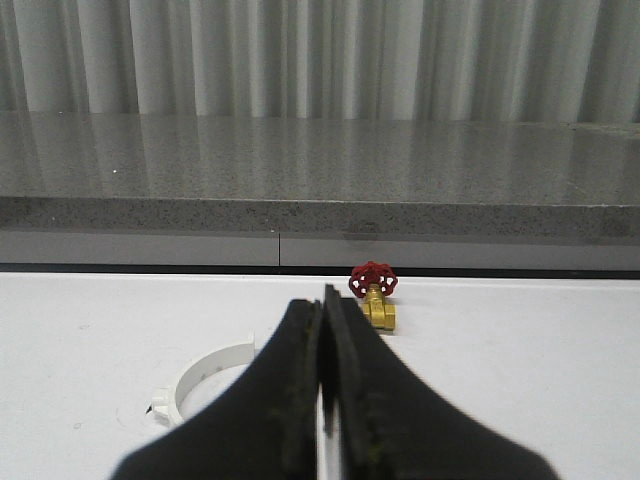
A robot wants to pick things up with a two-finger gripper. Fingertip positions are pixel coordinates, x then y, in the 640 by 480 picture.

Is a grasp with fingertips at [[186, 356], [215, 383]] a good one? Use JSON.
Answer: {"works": true}

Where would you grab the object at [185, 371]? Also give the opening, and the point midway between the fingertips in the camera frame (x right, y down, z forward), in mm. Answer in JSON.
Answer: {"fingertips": [[178, 363], [220, 378]], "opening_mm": 45, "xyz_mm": [-104, 130, 420]}

